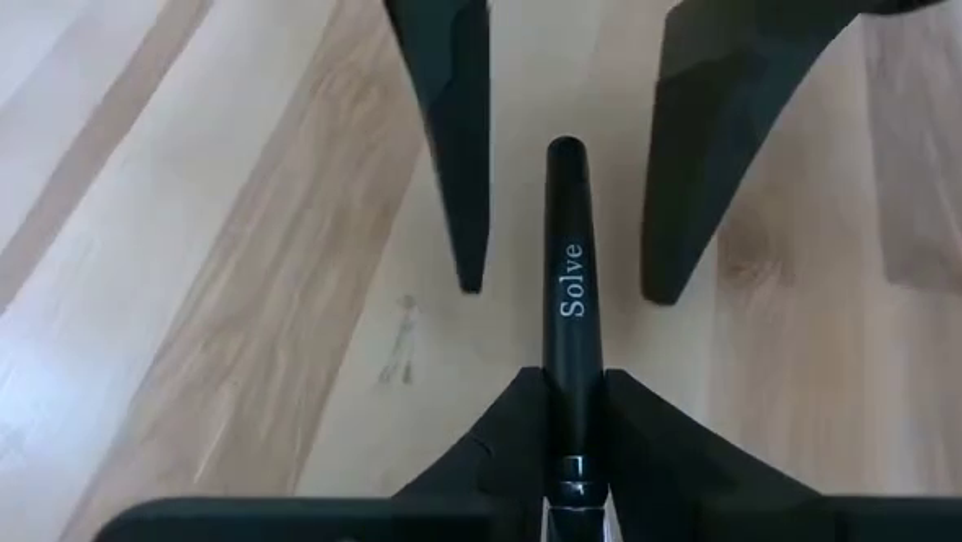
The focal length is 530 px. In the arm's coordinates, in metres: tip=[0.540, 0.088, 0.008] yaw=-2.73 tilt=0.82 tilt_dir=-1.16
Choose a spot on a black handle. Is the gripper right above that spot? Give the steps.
Black handle: pixel (566, 350)
Spot straight below the gripper: (573, 385)
Gap right in the picture ≈ -0.002 m
Gap up in the picture ≈ 0.003 m
Picture right, in the arm's axes = (cos(yaw), sin(yaw)) = (cos(-2.73), sin(-2.73)) = (-0.916, -0.400)
Picture up, in the arm's axes = (-sin(yaw), cos(yaw)) = (0.400, -0.916)
Move = gap right × picture right + gap up × picture up = -0.002 × (-0.916, -0.400) + 0.003 × (0.400, -0.916) = (0.003, -0.002) m
Target = tip + move = (0.540, 0.088) + (0.003, -0.002) = (0.543, 0.086) m
Distance to move = √(0.003² + (-0.002)²) = 0.004 m
Lined up (within 0.02 m)? 0.004 < 0.02, so yes
